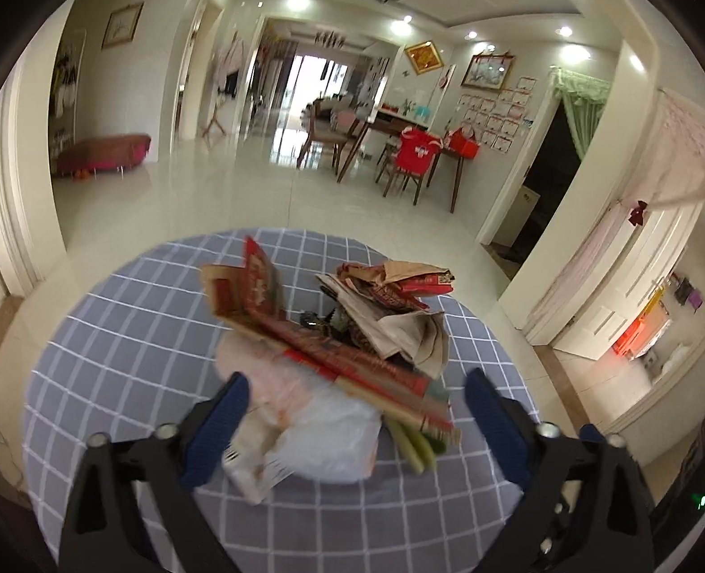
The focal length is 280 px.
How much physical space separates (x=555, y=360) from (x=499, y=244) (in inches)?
63.28

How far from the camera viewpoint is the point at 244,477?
0.13 m

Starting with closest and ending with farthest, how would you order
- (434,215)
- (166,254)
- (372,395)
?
1. (372,395)
2. (166,254)
3. (434,215)

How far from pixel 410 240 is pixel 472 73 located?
2.81 m

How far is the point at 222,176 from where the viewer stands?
86.49 inches

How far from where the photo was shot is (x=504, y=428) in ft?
0.23

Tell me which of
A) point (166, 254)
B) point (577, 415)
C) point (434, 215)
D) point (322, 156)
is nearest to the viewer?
point (166, 254)

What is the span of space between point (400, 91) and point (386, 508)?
471.4 cm

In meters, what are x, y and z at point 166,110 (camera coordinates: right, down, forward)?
(-1.945, -1.861, 1.952)

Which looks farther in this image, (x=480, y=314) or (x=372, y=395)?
(x=480, y=314)

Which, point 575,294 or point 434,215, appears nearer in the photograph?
point 575,294

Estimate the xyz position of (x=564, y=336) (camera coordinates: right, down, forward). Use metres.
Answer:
(1.551, 0.353, 1.552)

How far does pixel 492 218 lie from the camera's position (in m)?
2.52

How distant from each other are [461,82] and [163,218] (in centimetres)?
394.0

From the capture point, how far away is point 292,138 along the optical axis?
3757 mm

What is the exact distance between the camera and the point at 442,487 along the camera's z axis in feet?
0.55

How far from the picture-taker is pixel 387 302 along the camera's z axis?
0.23m

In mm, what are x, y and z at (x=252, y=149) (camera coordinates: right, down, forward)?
(-1285, -1765, 3069)

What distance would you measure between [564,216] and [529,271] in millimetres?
461

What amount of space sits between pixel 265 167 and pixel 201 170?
0.68 meters

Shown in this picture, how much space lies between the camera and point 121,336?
18.1 centimetres

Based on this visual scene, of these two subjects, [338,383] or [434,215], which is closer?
[338,383]

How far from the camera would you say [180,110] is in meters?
2.69
